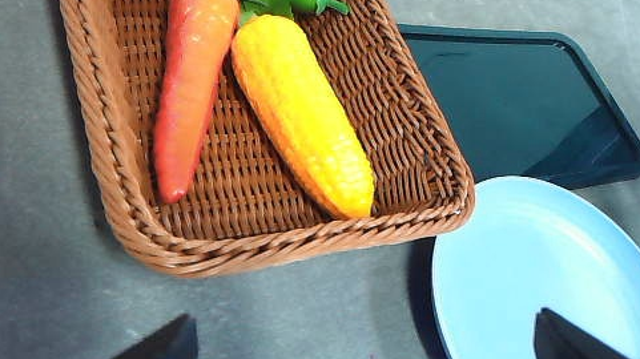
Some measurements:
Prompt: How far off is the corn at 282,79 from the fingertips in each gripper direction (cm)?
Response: 4.9 centimeters to the left, 0.7 centimeters up, 23.5 centimeters forward.

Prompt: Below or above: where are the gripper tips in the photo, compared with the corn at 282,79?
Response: Below.

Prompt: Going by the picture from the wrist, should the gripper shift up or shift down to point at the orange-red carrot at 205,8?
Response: Up.

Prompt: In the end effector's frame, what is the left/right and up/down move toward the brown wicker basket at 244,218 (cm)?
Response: 6.9 centimeters to the left, 6.4 centimeters down.

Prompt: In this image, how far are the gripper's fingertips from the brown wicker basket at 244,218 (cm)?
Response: 22.1 centimeters.

